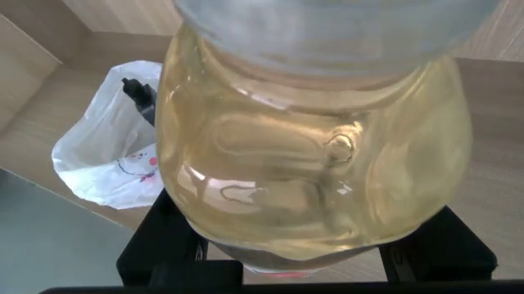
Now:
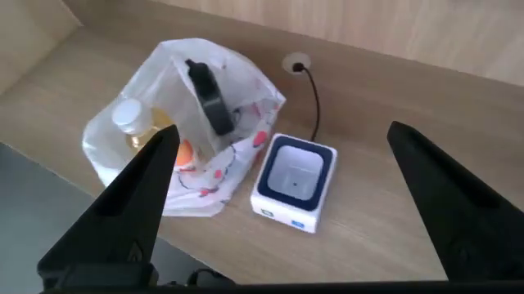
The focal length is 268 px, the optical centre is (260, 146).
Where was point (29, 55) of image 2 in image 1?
[21, 95]
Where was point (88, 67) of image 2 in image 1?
[67, 98]
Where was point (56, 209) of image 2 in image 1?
[72, 231]
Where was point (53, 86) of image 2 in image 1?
[40, 117]
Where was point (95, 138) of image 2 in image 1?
[61, 152]
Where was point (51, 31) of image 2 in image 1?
[37, 72]
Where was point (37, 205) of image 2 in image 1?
[56, 229]
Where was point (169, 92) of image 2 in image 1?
[125, 108]
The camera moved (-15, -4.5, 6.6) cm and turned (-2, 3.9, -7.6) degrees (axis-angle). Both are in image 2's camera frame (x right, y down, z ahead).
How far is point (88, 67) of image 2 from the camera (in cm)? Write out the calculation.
Match in image 1: (67, 98)
Lens distortion: small
Corrected for the turn = (67, 98) rotated by (2, -3.9, 7.6) degrees = (45, 57)
Parallax in x = 45 − 88 = -43 px
Pixels from centre = 45 − 260 = -215 px
Depth = (focal length × move right − pixels from centre × move ahead) ÷ parallax = (268 × (-15) − (-215) × 6.6) ÷ (-43) = (-4020 − (-1419)) ÷ (-43) = -2601 ÷ (-43) = 60.5 cm
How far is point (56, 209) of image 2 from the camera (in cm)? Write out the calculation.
Match in image 1: (72, 231)
Lens distortion: small
Corrected for the turn = (72, 231) rotated by (2, -3.9, 7.6) degrees = (36, 197)
Parallax in x = 36 − 56 = -20 px
Pixels from centre = 36 − 260 = -224 px
Depth = (focal length × move right − pixels from centre × move ahead) ÷ parallax = (268 × (-15) − (-224) × 6.6) ÷ (-20) = (-4020 − (-1478.4)) ÷ (-20) = -2541.6 ÷ (-20) = 127.1 cm
